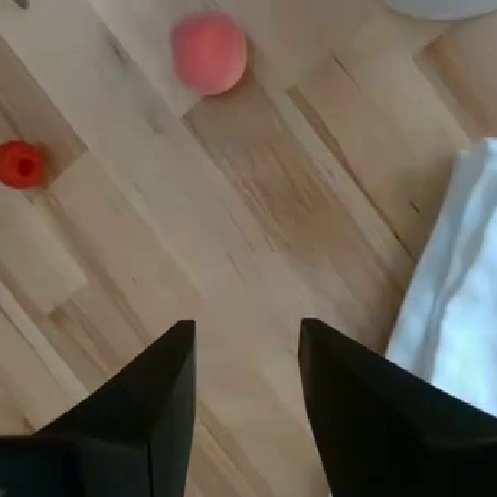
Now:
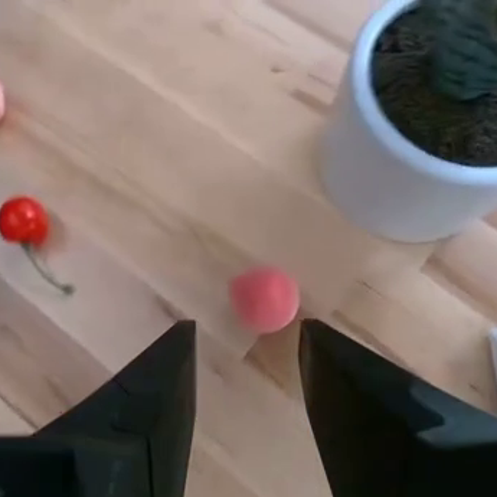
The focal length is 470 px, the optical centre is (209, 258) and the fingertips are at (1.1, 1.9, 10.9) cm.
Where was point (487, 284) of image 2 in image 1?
[486, 91]
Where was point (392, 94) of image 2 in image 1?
out of view
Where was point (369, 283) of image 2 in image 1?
[345, 62]
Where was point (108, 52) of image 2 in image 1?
out of view
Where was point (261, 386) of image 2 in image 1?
[194, 148]
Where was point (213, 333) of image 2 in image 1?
[154, 81]
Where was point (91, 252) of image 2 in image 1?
out of view
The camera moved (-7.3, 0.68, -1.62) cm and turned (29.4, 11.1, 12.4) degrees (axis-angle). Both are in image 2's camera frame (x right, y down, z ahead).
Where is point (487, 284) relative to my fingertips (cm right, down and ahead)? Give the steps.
Same point in image 1: (486, 91)
Lens distortion: small
Corrected for the turn = (486, 91) rotated by (-29.4, -11.1, -12.4) degrees = (350, 303)
Disparity in x = 350 - 487 = -137 px
Pixels from centre = 350 - 209 = 141 px
Depth = (focal length × move right - pixels from centre × move ahead) / disparity = (470 × (-7.3) - 141 × (-1.62)) / (-137) = (-3431 - (-228.42)) / (-137) = -3202.58 / (-137) = 23.4 cm
Right of the camera ≈ 14.0 cm
Down from the camera ≈ 1.3 cm
From the fingertips = (right, down, depth) - fingertips = (14.0, 1.3, 23.4) - (1.1, 1.9, 10.9) = (12.9, -0.6, 12.5) cm
Between the fingers? no
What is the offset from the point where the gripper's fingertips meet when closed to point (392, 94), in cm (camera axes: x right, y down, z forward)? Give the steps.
Same point in image 1: out of view, so can't triangulate
Depth ≈ 18.6 cm
Right of the camera = (x - centre x) × depth / focal length = (392 - 209) × 18.6 / 470 = 7.2 cm
Down from the camera = (y - centre y) × depth / focal length = (94 - 258) × 18.6 / 470 = -6.5 cm
From the fingertips = (right, down, depth) - fingertips = (7.2, -6.5, 18.6) - (1.1, 1.9, 10.9) = (6.1, -8.4, 7.7) cm
Between the fingers? no
